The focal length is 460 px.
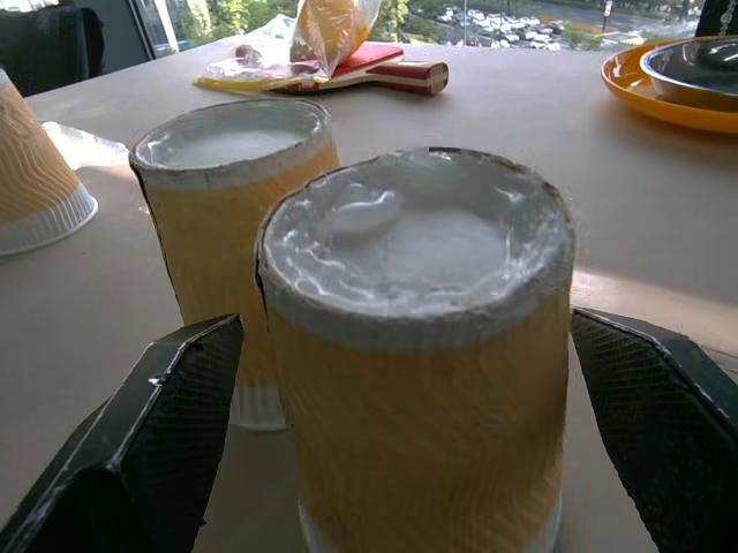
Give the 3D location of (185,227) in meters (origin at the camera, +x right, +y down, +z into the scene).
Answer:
(-0.046, -0.013, 0.120)

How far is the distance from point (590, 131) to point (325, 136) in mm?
288

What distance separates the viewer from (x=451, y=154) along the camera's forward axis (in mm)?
95

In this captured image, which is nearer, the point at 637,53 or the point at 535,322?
the point at 535,322

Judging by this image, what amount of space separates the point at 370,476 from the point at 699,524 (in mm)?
47

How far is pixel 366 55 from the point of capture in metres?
0.51

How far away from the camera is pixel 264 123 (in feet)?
0.46

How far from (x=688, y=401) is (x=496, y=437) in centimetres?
2.8

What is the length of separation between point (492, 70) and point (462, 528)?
1.655 feet

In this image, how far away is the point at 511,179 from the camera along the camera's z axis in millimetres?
88

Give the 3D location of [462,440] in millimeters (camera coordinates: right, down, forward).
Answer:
(16, 26, 73)

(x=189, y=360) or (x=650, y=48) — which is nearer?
(x=189, y=360)

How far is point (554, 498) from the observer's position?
0.10 m

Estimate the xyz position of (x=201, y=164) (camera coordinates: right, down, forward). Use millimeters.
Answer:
(-42, -30, 122)

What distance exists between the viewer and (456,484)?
0.08m

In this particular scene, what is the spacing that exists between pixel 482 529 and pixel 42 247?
30.5 centimetres

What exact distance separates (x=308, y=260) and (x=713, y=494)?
6.7 centimetres

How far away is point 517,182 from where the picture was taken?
86 mm

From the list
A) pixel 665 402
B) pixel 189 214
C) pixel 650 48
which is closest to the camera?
pixel 665 402

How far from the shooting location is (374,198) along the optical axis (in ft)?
0.30

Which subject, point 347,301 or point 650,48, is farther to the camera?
point 650,48

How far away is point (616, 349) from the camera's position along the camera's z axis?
8.0 cm

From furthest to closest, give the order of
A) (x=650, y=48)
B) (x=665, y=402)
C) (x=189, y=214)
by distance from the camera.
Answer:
(x=650, y=48) > (x=189, y=214) > (x=665, y=402)
